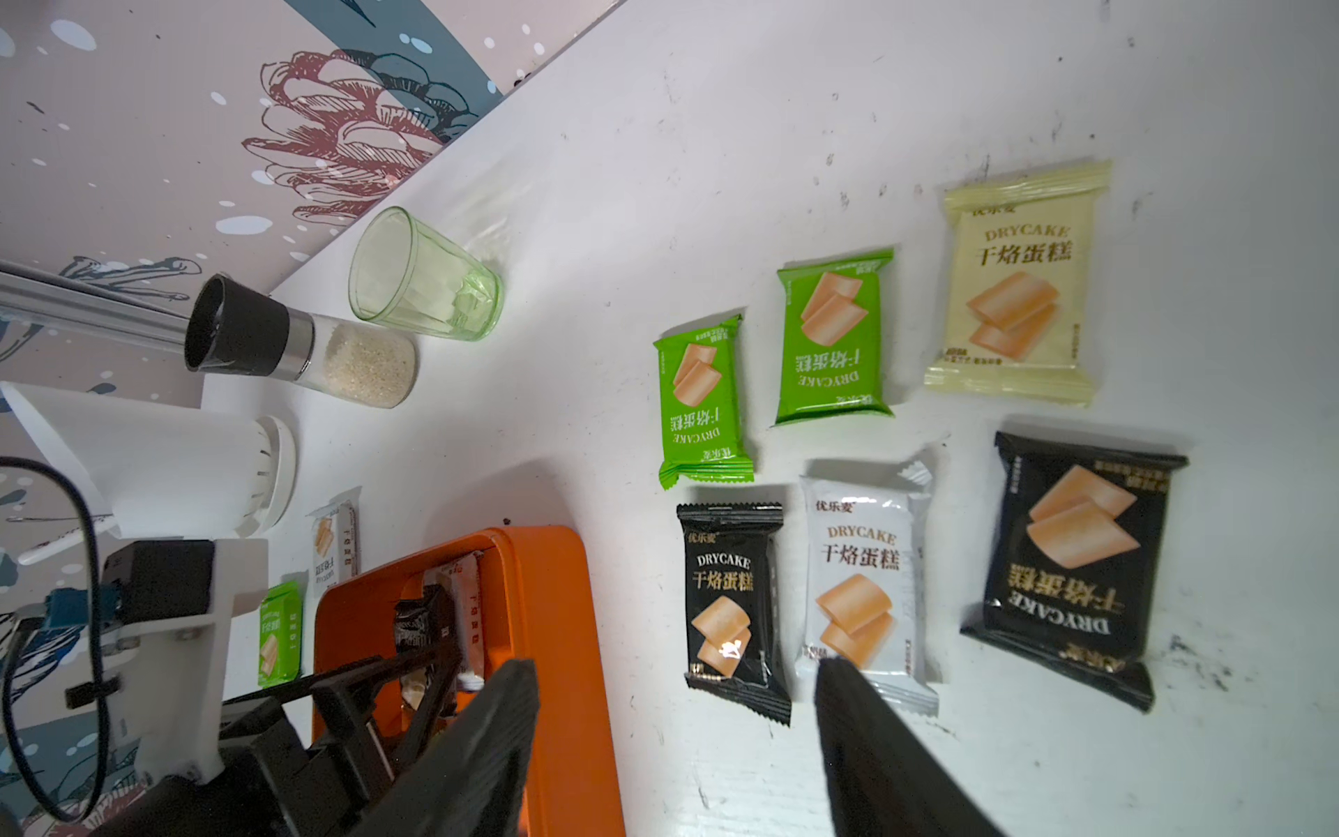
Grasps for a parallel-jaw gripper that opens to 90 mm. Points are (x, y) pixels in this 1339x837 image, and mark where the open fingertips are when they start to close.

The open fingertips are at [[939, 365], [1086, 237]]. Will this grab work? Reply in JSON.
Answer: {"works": false, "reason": "too_narrow"}

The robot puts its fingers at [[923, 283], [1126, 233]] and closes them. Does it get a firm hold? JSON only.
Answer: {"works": true}

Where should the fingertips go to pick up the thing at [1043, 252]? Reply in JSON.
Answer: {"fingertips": [[920, 293], [1119, 289]]}

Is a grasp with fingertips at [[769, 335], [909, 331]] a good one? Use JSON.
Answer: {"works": true}

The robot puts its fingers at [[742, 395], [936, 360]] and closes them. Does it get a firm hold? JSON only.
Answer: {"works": false, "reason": "blocked"}

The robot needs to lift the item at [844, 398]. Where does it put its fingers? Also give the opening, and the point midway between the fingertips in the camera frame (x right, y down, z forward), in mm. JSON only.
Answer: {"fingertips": [[768, 349], [909, 333]], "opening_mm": 65, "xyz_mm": [80, -33, 227]}

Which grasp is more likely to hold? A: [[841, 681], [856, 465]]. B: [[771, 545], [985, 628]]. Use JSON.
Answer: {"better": "A", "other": "blocked"}

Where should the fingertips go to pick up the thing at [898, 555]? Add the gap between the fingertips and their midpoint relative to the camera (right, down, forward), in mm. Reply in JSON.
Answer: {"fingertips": [[789, 565], [955, 587]], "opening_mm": 67, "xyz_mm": [85, 65, 204]}

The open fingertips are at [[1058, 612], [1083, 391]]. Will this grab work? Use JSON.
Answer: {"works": false, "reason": "finger_hits_object"}

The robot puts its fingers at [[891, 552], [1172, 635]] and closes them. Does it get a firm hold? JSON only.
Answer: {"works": false, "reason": "blocked"}

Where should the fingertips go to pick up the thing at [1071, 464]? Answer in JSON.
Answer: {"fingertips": [[958, 530], [1189, 588]]}

